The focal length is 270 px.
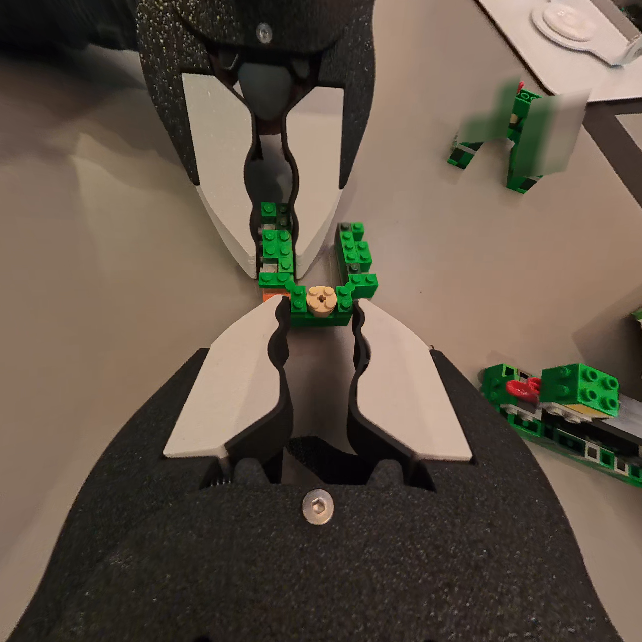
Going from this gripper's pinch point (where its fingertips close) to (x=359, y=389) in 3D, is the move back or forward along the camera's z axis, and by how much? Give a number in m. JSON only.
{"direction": "back", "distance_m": 0.065}

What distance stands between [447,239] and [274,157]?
143 millimetres

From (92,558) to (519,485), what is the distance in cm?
8.1

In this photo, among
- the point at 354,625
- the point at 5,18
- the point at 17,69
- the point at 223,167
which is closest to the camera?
the point at 354,625

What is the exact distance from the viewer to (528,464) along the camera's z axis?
60 millimetres

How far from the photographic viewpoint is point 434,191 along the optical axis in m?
0.211

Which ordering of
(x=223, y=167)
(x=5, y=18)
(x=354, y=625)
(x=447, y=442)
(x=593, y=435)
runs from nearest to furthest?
(x=354, y=625)
(x=447, y=442)
(x=223, y=167)
(x=593, y=435)
(x=5, y=18)

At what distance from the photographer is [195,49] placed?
10.5 centimetres

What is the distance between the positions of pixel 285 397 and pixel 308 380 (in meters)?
0.077

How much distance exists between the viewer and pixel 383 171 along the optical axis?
211mm

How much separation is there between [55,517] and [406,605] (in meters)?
0.159

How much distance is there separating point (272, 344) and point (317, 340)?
67 mm

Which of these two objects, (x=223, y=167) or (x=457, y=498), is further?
(x=223, y=167)

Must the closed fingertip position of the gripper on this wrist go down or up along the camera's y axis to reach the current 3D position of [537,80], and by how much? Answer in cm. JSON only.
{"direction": "up", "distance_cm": 23.9}

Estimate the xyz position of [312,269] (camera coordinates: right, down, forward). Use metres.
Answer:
(-0.006, -0.034, 0.176)

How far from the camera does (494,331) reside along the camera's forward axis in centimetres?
17.7

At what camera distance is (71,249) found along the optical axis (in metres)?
0.160

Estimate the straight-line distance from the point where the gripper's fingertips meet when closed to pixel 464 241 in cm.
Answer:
12.9

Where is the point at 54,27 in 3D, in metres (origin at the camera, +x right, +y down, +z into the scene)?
(-0.164, -0.180, 0.165)

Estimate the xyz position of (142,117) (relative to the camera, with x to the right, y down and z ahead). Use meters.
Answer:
(-0.132, -0.150, 0.199)

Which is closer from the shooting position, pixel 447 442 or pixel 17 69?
pixel 447 442

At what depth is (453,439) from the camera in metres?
0.065

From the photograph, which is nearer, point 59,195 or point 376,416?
point 376,416

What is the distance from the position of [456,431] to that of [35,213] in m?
0.248

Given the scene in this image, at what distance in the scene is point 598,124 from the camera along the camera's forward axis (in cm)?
26.6

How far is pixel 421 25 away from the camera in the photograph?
286 mm

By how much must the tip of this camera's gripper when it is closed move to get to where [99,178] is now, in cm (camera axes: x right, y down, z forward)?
(-14.6, -8.4, 3.5)
